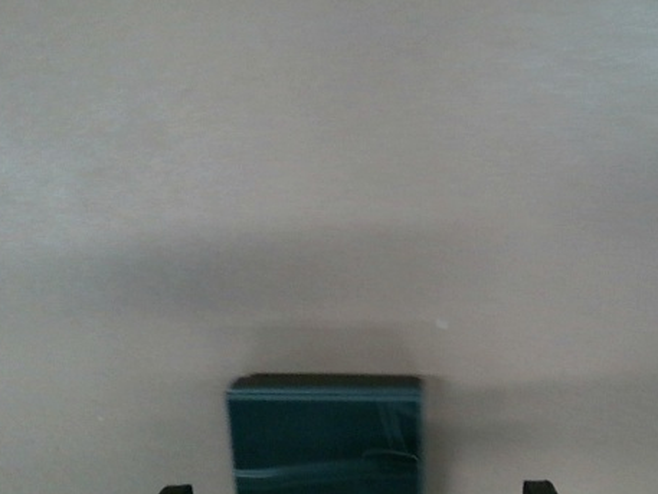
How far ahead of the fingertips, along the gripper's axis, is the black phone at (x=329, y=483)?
37 mm
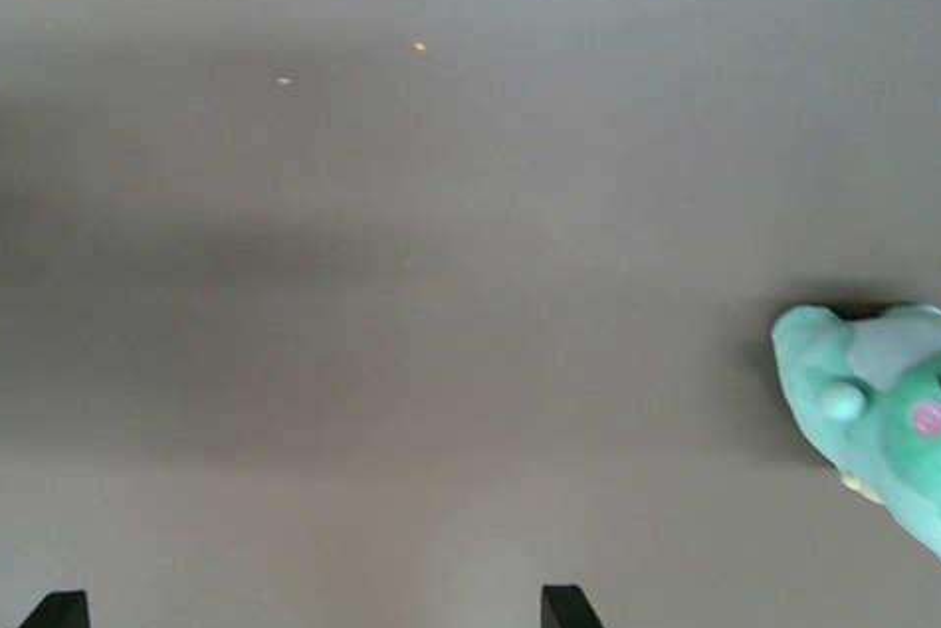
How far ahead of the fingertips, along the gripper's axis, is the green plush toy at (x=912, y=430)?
203 mm
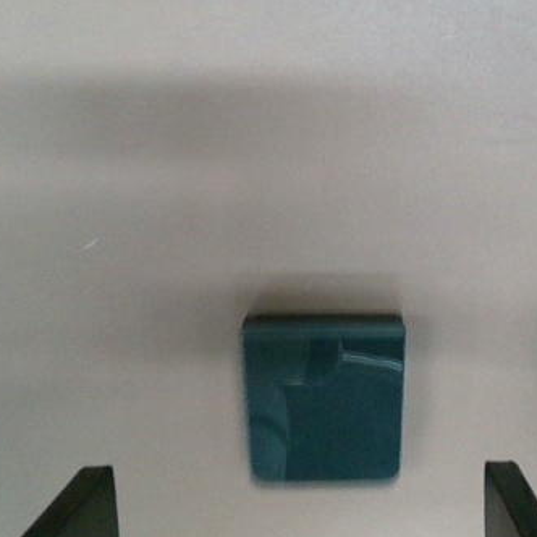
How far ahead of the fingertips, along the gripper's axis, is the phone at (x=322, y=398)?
111 mm
